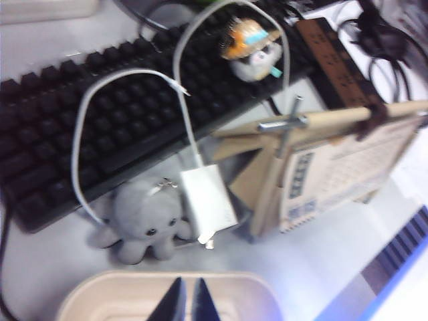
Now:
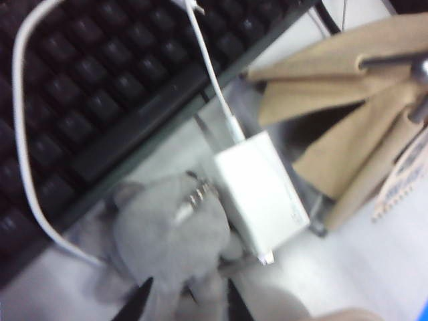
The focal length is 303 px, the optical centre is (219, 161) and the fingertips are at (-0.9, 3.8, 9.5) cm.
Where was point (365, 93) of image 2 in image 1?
[261, 143]
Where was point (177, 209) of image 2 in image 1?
[150, 188]
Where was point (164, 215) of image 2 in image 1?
[143, 191]
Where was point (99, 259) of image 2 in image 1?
[102, 219]
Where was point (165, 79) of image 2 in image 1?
[161, 127]
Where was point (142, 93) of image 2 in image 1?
[146, 132]
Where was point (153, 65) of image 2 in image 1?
[155, 119]
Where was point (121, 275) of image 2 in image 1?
[113, 229]
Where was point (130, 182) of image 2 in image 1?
[130, 183]
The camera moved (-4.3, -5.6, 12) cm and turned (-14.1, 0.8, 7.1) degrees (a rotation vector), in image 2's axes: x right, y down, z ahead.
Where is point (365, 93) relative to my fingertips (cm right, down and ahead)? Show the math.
Match in image 1: (261, 143)
Lens distortion: small
Without the rotation = (261, 143) rotated by (14.1, -0.8, -7.1) degrees = (251, 61)
Shift in x = 251 - 365 = -114 px
Pixels from centre = 251 - 219 = 32 px
Depth = (focal length × move right - pixels from centre × move ahead) / shift = (303 × (-4.3) - 32 × 12) / (-114) = (-1302.9 - 384) / (-114) = -1686.9 / (-114) = 14.8 cm
Right of the camera = (x - centre x) × depth / focal length = (365 - 219) × 14.8 / 303 = 7.1 cm
Down from the camera = (y - centre y) × depth / focal length = (93 - 161) × 14.8 / 303 = -3.3 cm
Offset = (right, down, depth) - fingertips = (7.1, -3.3, 14.8) - (-0.9, 3.8, 9.5) = (8.0, -7.1, 5.3) cm
Would the fingertips close on that exact spot? no
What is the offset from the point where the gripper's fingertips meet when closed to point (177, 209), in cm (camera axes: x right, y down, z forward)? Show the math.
Match in image 1: (150, 188)
Lens distortion: small
Without the rotation = (150, 188) rotated by (14.1, -0.8, -7.1) degrees = (144, 122)
Shift in y = 122 - 209 = -87 px
Pixels from centre = 122 - 161 = -39 px
Depth = (focal length × move down - pixels from centre × move ahead) / shift = (303 × (-5.6) - (-39) × 12) / (-87) = (-1696.8 - (-468)) / (-87) = -1228.8 / (-87) = 14.1 cm
Right of the camera = (x - centre x) × depth / focal length = (177 - 219) × 14.1 / 303 = -2.0 cm
Down from the camera = (y - centre y) × depth / focal length = (209 - 161) × 14.1 / 303 = 2.2 cm
Offset = (right, down, depth) - fingertips = (-2.0, 2.2, 14.1) - (-0.9, 3.8, 9.5) = (-1.1, -1.6, 4.6) cm
Would the fingertips close on that exact spot? no
